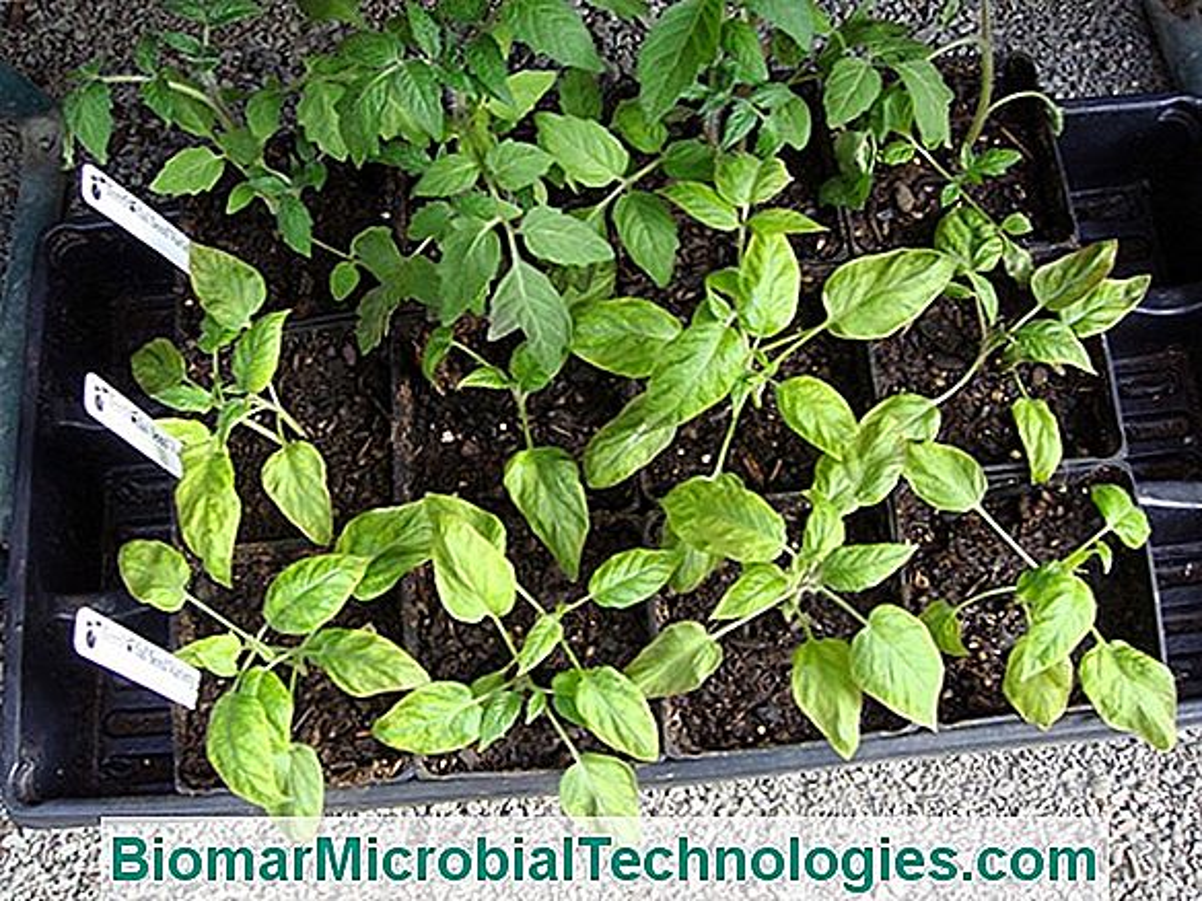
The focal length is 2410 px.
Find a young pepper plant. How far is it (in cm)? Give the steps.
Location: (231, 412)
Endpoints: (206, 247), (227, 585)
Size in the image = sqrt((227 - 206)**2 + (585 - 247)**2) = 339 px
Physical size ~ 12.7 cm
Distance = focal length * physical size / size in the image = 2410 * 12.7 / 339 = 90.3 cm
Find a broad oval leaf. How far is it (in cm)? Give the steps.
Location: (550, 502)
Endpoints: (529, 449), (579, 574)
Size in the image = sqrt((579 - 529)**2 + (574 - 449)**2) = 135 px
Physical size ~ 5.0 cm
Distance = focal length * physical size / size in the image = 2410 * 5.0 / 135 = 89.3 cm
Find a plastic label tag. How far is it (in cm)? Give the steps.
Location: (134, 657)
Endpoints: (77, 624), (196, 694)
Size in the image = sqrt((196 - 77)**2 + (694 - 624)**2) = 138 px
Physical size ~ 4.9 cm
Distance = focal length * physical size / size in the image = 2410 * 4.9 / 138 = 85.6 cm
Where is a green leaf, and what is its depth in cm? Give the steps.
Location: (208, 507)
Endpoints: (202, 443), (219, 583)
Size in the image = sqrt((219 - 202)**2 + (583 - 443)**2) = 141 px
Physical size ~ 5.2 cm
Distance = focal length * physical size / size in the image = 2410 * 5.2 / 141 = 88.9 cm
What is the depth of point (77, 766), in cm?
98.5
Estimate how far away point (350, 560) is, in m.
0.868
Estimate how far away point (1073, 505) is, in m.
0.944
